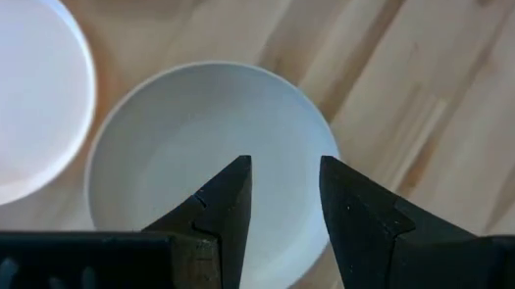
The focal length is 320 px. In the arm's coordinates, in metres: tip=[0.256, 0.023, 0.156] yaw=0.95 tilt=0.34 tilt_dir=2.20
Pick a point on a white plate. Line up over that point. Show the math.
White plate: pixel (20, 77)
Going straight down, the gripper lands at: (251, 133)
Gap right in the picture ≈ -0.187 m
Gap up in the picture ≈ 0.047 m
Picture right, in the arm's axes = (cos(yaw), sin(yaw)) = (cos(0.95), sin(0.95)) = (0.582, 0.813)
Picture up, in the arm's axes = (-sin(yaw), cos(yaw)) = (-0.813, 0.582)
Move = gap right × picture right + gap up × picture up = -0.187 × (0.582, 0.813) + 0.047 × (-0.813, 0.582) = (-0.147, -0.125) m
New position = tip + move = (0.256, 0.023) + (-0.147, -0.125) = (0.109, -0.102) m
Distance to move = √((-0.147)² + (-0.125)²) = 0.193 m
Lined up to begin with (within 0.02 m)? 0.193 ≥ 0.02, so no
